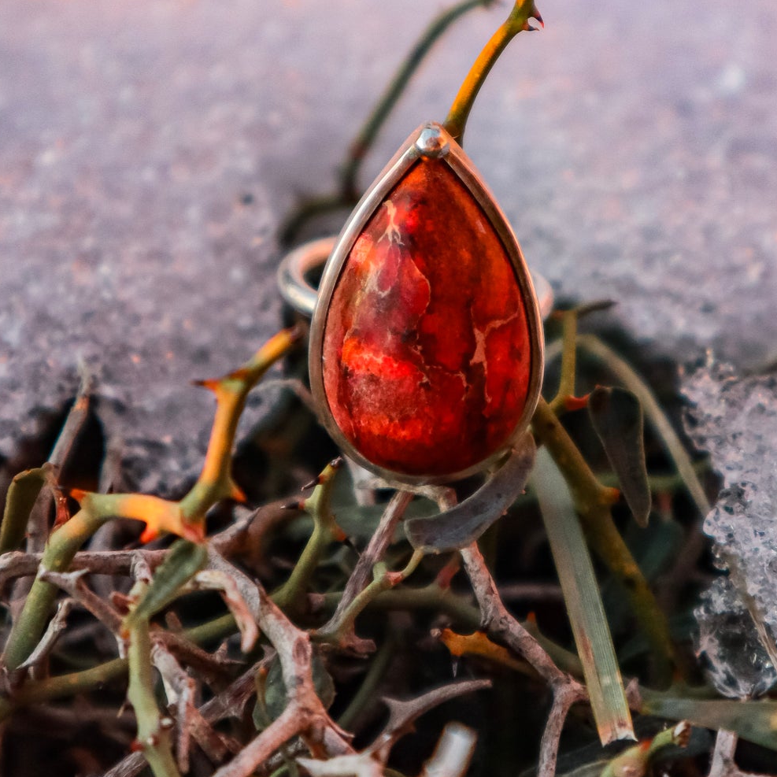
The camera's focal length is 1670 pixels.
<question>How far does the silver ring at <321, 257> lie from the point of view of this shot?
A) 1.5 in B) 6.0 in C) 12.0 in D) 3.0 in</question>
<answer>B) 6.0 in</answer>
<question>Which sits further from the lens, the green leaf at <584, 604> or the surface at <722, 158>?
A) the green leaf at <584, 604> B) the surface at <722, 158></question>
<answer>B) the surface at <722, 158></answer>
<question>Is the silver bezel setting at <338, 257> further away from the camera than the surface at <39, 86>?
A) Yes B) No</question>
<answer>B) No</answer>
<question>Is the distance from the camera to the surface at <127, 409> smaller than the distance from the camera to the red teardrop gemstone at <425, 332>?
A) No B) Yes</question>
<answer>A) No</answer>
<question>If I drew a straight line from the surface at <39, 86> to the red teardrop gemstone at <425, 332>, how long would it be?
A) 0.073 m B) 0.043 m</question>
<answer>A) 0.073 m</answer>
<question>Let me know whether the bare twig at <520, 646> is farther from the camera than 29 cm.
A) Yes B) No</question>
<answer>B) No</answer>
